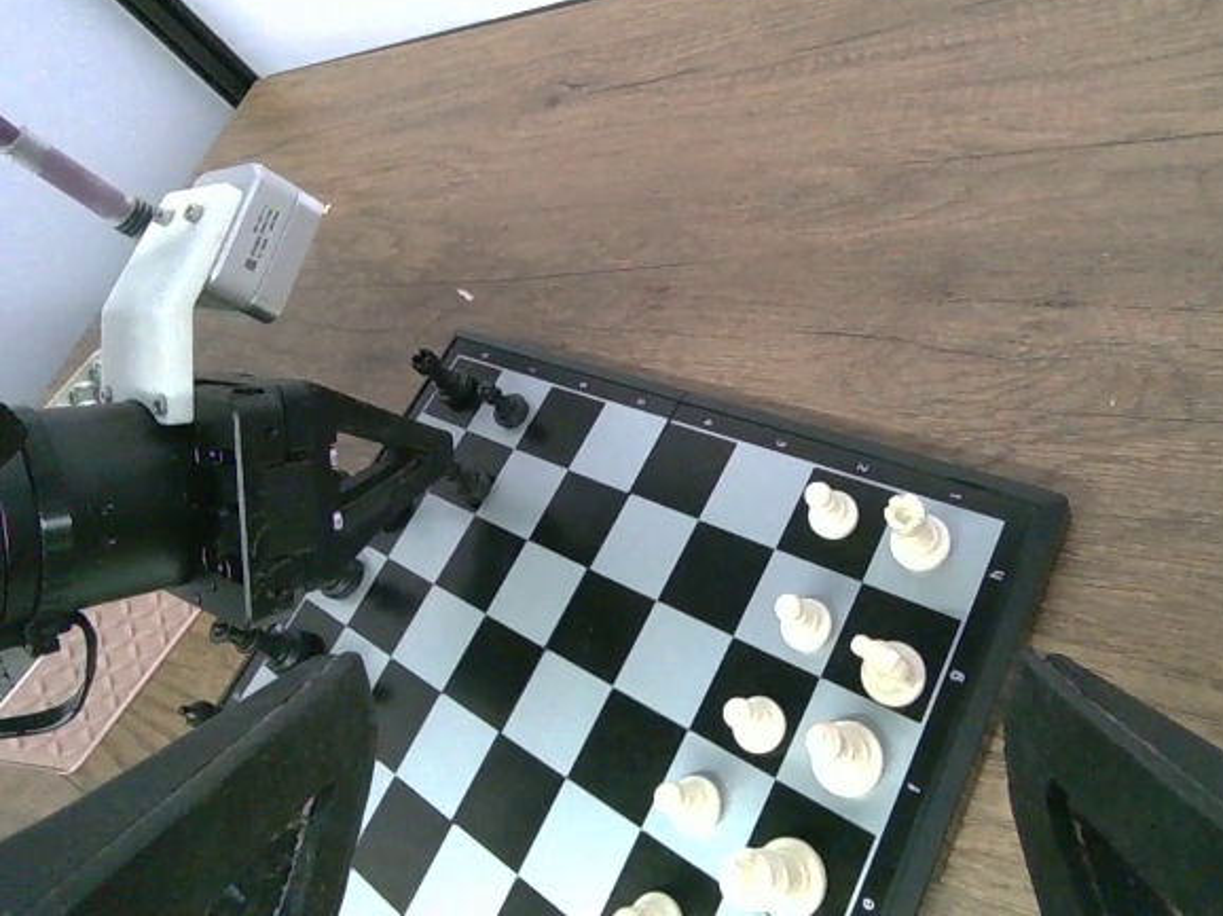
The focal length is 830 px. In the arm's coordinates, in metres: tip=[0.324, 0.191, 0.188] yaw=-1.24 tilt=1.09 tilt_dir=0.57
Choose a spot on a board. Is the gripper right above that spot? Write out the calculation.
Board: pixel (557, 639)
Going straight down, the gripper lands at: (936, 854)
Error right in the picture: about -0.120 m
Error up in the picture: about 0.071 m
Picture right, in the arm's axes = (cos(yaw), sin(yaw)) = (cos(-1.24), sin(-1.24)) = (0.325, -0.946)
Picture up, in the arm's axes = (-sin(yaw), cos(yaw)) = (0.946, 0.325)
Move = error right * picture right + error up * picture up = -0.120 * (0.325, -0.946) + 0.071 * (0.946, 0.325) = (0.028, 0.137) m
Goal = tip + move = (0.324, 0.191) + (0.028, 0.137) = (0.352, 0.328) m
Distance to move = sqrt(0.028^2 + 0.137^2) = 0.140 m
Lined up (within 0.02 m)? 0.140 >= 0.02, so no
